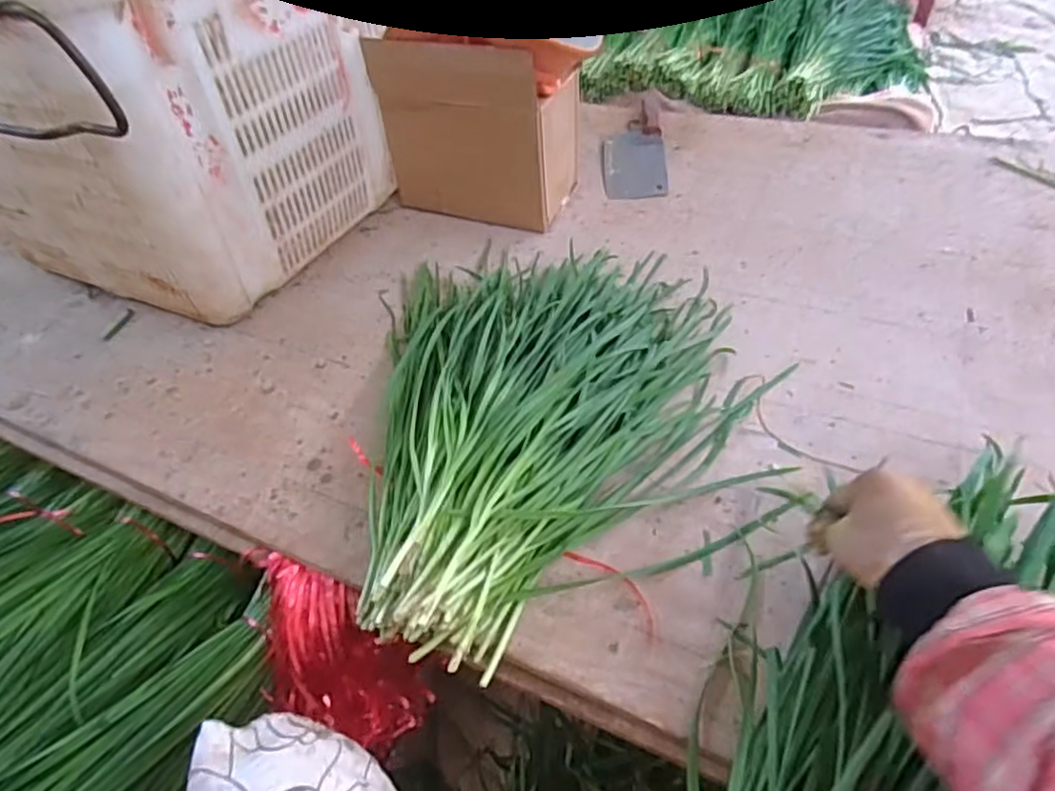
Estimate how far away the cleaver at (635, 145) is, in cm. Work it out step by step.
Edge pixels: (645, 93), (657, 197)
Actual size ≈ 15.6 cm
Size in pixels = √((657 - 645)² + (197 - 93)²) = 105 px
Focal length ≈ 640 px
Depth = focal length · actual size / size in pixels = 640 · 15.6 / 105 = 95.1 cm
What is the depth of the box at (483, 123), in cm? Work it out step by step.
Edge pixels: (366, 72), (578, 74)
Actual size ≈ 27.4 cm
Size in pixels = √((578 - 366)² + (74 - 72)²) = 212 px
Depth = focal length · actual size / size in pixels = 640 · 27.4 / 212 = 82.7 cm
